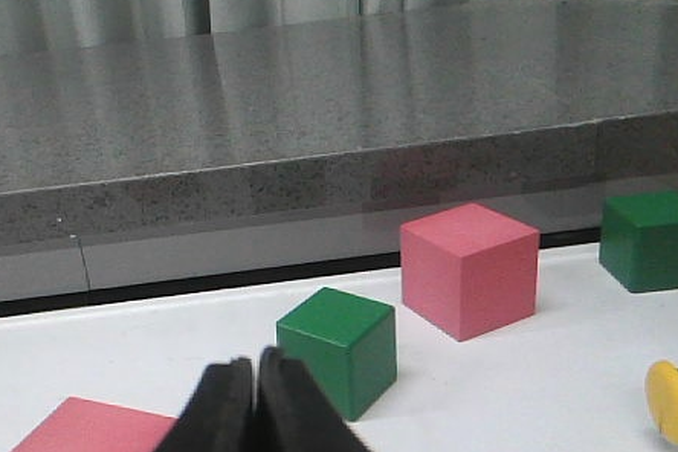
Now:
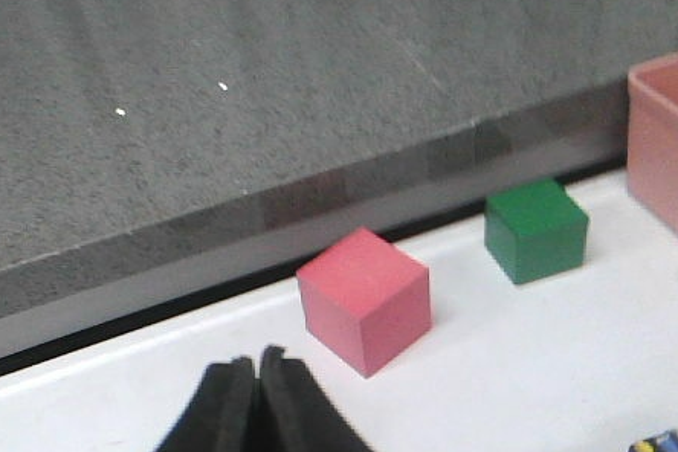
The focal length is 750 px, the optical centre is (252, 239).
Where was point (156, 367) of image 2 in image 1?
[245, 312]
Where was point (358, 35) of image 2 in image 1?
[483, 75]
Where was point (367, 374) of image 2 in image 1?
[460, 338]
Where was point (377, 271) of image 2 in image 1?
[484, 229]
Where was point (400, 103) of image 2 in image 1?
[522, 108]
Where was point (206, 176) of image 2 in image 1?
[325, 140]
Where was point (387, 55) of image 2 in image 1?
[510, 85]
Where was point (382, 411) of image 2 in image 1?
[474, 366]
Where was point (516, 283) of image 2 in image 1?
[631, 290]
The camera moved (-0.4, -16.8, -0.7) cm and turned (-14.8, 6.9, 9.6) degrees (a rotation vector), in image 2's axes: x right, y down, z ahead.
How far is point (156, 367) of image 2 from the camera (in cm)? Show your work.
Match in image 1: (245, 312)
Lens distortion: small
Corrected for the turn = (245, 312) rotated by (14.8, -6.9, -9.6) degrees = (150, 125)
Parallax in y = 125 - 367 = -242 px
Pixels from centre = 125 - 239 = -114 px
Depth = (focal length × move down - pixels from centre × move ahead) / parallax = (750 × (-16.8) - (-114) × (-0.7)) / (-242) = (-12600 - 79.8) / (-242) = -12679.8 / (-242) = 52.4 cm
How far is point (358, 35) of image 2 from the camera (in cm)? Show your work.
Match in image 1: (483, 75)
Lens distortion: small
Corrected for the turn = (483, 75) rotated by (14.8, -6.9, -9.6) degrees = (356, -169)
Parallax in y = -169 - 35 = -204 px
Pixels from centre = -169 - 239 = -408 px
Depth = (focal length × move down - pixels from centre × move ahead) / parallax = (750 × (-16.8) - (-408) × (-0.7)) / (-204) = (-12600 - 285.6) / (-204) = -12885.6 / (-204) = 63.2 cm
